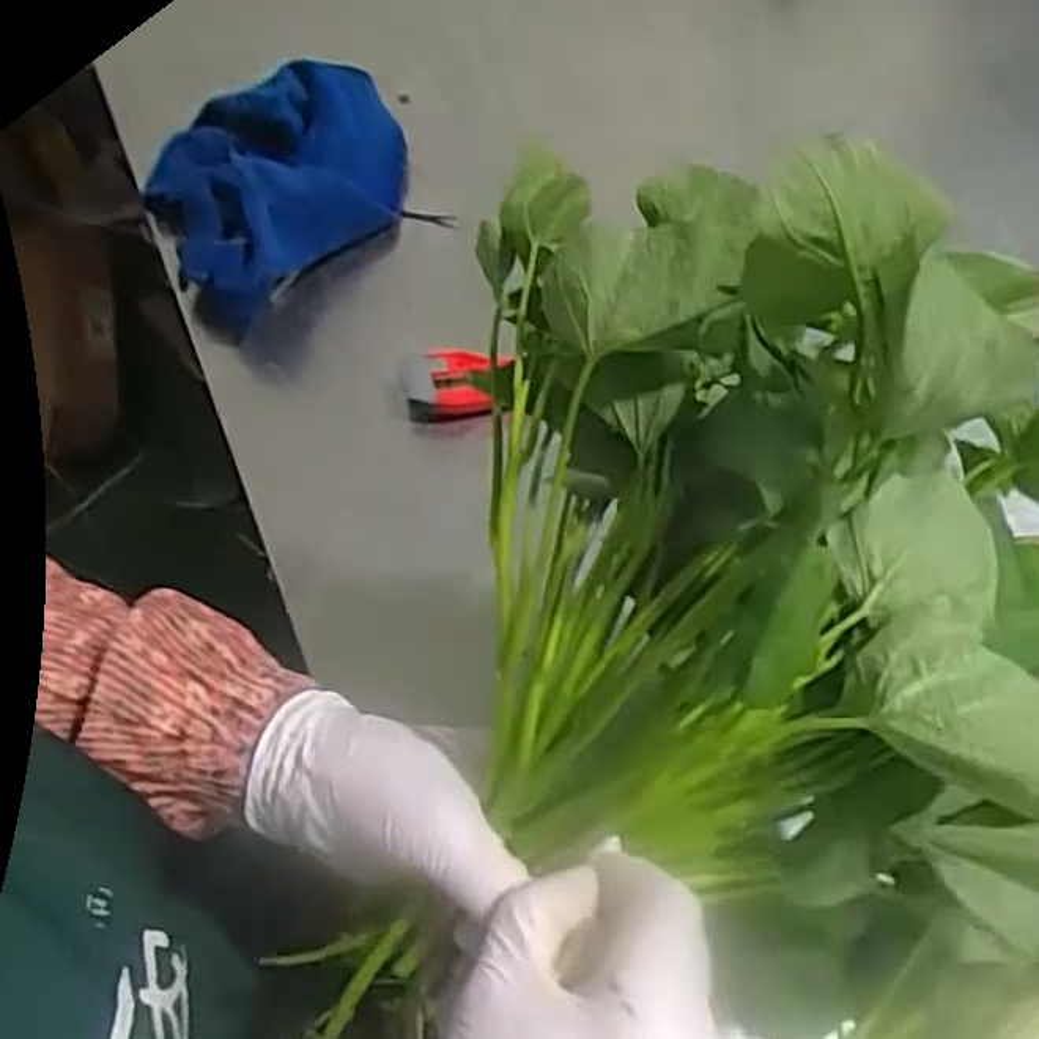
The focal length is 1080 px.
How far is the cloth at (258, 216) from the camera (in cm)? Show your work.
Endpoints: (179, 279), (398, 121)
Physical size ≈ 18.6 cm
Size in pixels = sqrt((398 - 179)^2 + (279 - 121)^2) = 270 px
Distance from the camera = focal length * physical size / size in pixels = 1080 * 18.6 / 270 = 74.4 cm
